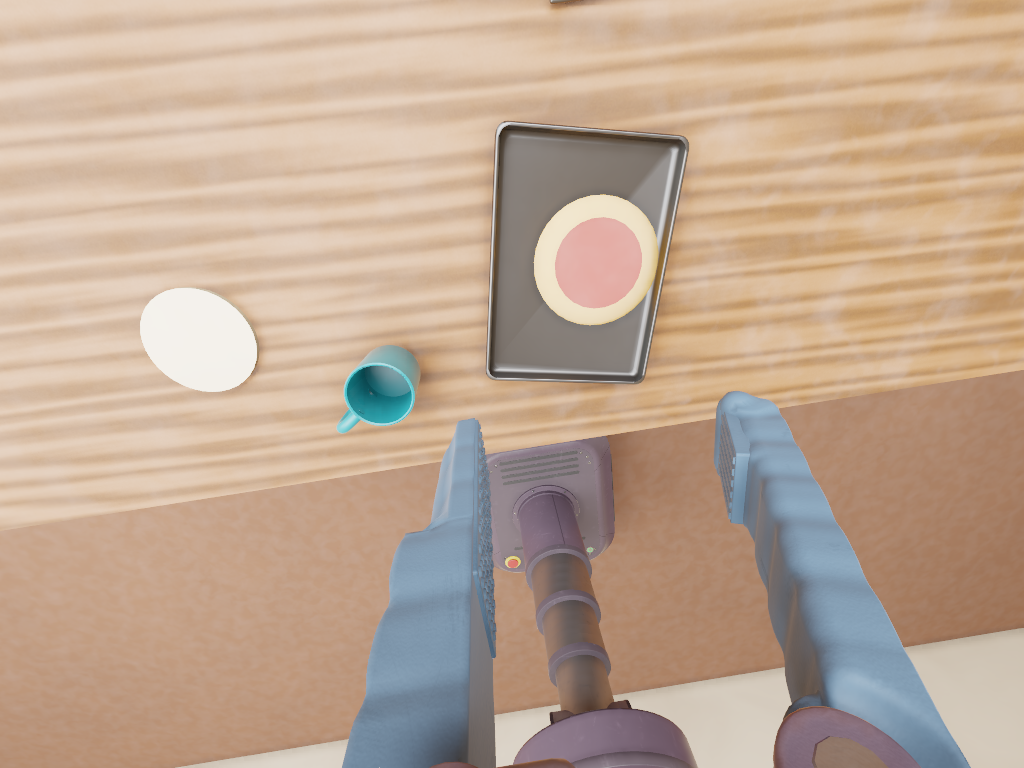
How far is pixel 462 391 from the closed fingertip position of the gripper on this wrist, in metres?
0.24

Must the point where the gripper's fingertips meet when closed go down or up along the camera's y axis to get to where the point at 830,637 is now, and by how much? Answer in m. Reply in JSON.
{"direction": "down", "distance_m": 0.019}

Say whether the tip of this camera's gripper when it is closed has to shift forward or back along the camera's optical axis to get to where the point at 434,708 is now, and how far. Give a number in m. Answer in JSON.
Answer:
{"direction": "back", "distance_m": 0.122}

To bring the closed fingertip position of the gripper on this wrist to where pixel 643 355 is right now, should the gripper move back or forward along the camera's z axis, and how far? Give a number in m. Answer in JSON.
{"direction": "forward", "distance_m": 0.223}

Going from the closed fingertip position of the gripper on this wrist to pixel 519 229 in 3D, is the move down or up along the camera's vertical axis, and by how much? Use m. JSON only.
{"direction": "up", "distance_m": 0.168}

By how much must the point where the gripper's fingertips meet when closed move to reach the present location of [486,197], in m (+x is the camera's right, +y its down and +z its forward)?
(-0.010, -0.193, 0.169)

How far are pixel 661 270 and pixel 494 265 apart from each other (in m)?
0.15

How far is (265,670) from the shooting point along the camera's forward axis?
1.71 metres

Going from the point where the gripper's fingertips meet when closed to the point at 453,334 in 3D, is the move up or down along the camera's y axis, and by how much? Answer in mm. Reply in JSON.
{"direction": "up", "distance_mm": 79}

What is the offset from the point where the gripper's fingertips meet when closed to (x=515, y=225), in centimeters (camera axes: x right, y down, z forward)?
(1.6, -17.1, 17.6)

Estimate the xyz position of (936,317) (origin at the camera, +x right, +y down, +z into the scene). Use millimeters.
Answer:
(442, -69, 444)

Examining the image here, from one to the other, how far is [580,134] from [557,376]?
212 millimetres

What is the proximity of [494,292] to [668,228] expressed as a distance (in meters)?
0.16

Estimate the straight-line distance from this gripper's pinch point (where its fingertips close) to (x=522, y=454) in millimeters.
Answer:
989

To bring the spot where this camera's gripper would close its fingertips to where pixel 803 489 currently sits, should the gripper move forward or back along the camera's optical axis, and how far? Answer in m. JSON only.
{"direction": "back", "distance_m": 0.077}

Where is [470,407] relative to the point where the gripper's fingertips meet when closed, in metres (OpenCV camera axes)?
(-0.031, -0.007, 0.245)

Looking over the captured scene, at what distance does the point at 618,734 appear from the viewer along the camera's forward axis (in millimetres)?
601

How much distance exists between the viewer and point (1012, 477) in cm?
159.9

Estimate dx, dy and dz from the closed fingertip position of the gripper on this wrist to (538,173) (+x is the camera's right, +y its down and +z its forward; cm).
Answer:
(3.5, -21.0, 16.1)

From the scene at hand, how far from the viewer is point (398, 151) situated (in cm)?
35.2
